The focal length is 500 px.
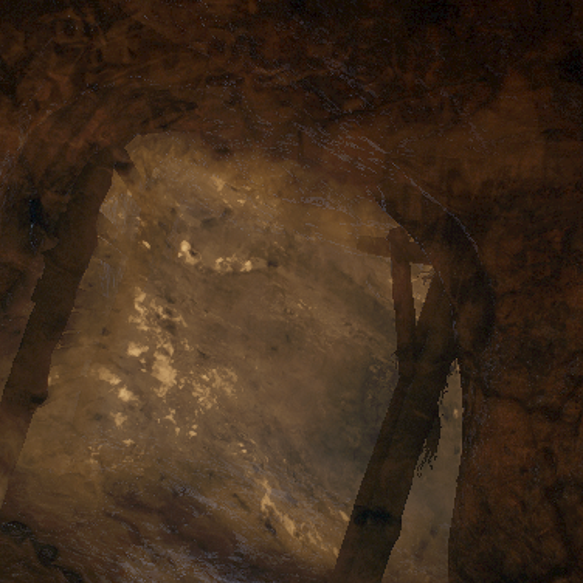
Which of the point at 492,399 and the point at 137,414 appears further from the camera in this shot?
the point at 137,414

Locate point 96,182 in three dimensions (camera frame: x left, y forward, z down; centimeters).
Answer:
(201, 529, -110)

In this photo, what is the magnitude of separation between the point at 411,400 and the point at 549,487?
202cm

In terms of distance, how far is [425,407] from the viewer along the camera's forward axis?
17.9 feet

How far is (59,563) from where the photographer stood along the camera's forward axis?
13.4 ft

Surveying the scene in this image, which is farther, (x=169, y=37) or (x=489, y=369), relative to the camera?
(x=489, y=369)

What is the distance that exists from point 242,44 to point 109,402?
8.15 metres

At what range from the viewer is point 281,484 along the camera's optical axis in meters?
9.22

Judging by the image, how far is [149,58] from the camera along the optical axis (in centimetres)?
404

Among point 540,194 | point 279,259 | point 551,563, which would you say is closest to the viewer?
point 551,563

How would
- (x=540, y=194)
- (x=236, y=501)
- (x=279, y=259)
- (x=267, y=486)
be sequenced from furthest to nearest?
1. (x=279, y=259)
2. (x=267, y=486)
3. (x=236, y=501)
4. (x=540, y=194)

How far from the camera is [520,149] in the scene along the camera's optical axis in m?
3.93

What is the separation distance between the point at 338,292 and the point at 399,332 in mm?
4642

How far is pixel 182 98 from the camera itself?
197 inches

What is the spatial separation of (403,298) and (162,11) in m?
3.80

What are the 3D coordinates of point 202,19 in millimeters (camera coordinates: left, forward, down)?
(612, 3630, -1847)

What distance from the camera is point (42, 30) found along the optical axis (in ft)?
12.4

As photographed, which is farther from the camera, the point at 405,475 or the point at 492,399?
the point at 405,475

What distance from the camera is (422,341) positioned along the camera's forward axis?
5.79 meters

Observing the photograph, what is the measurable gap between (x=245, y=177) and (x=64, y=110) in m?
2.48

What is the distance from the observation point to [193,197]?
29.5 feet

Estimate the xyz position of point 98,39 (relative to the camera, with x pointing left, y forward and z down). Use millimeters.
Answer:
(1441, 3927, -1854)

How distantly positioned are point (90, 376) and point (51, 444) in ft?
4.26
